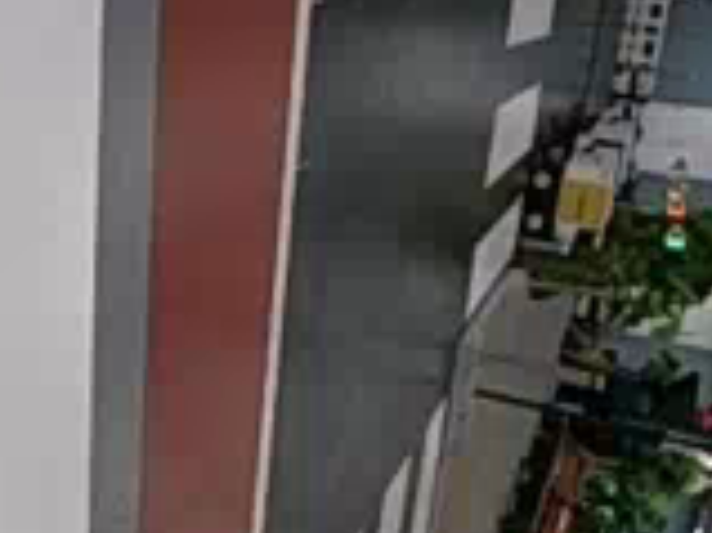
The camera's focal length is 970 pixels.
**Question:** How far does the camera sit from pixel (656,82)? A rough figure will do. Tell me briefly.
**Answer:** It's roughly 14.8 meters from the lens.

**Question:** how much deeper in the frame is pixel (521,275) than pixel (114,324)
A rough figure will do. Tell me briefly.
**Answer:** 6.6 meters.

**Question:** distance from camera to pixel (181,324)? A rough figure will do. Tell me briefly.
**Answer:** It's about 2.5 meters away.

**Question:** What's the range from the camera to pixel (123,360)? A rough figure will do. Tell me briefly.
**Answer:** It's roughly 2.2 meters from the lens.

**Question:** Give me the depth of pixel (544,302). A rough figure will do. Tell me briefly.
**Answer:** Close to 9.5 meters.

**Question:** What's the z-distance of pixel (539,114) from the camera? A rough figure will do. Tell me briefly.
**Answer:** The depth is 8.8 meters.

